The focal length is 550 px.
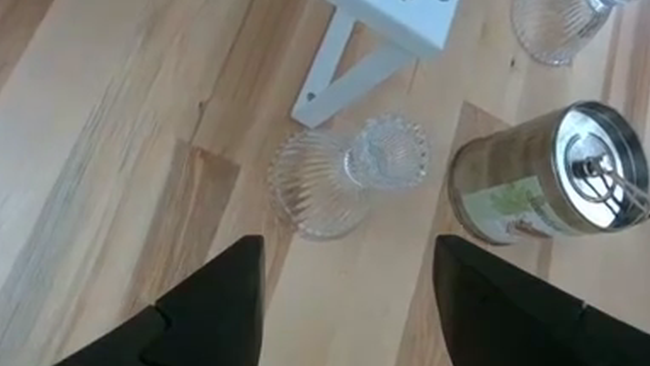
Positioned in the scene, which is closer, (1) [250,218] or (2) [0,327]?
(2) [0,327]

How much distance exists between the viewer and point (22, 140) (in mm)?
270

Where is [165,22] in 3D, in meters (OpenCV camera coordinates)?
(-0.093, -0.093, 0.316)

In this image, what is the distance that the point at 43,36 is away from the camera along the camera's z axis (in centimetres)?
28.5

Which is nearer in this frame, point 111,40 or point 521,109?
point 111,40

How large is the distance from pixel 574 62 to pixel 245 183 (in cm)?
30.6

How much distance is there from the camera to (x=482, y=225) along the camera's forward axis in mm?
358

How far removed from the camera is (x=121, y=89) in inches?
11.69

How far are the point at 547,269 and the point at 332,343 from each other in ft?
0.558

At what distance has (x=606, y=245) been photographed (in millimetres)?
420

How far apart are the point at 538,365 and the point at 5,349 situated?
25.4cm

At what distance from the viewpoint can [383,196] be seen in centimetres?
34.9

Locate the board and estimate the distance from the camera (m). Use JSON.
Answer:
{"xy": [344, 257], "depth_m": 0.330}

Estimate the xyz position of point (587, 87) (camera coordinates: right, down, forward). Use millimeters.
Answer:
(216, -79, 458)

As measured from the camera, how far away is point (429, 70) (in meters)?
0.389

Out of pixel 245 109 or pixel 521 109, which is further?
pixel 521 109

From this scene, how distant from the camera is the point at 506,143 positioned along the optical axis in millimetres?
337

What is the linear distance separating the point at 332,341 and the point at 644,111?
35.3 centimetres
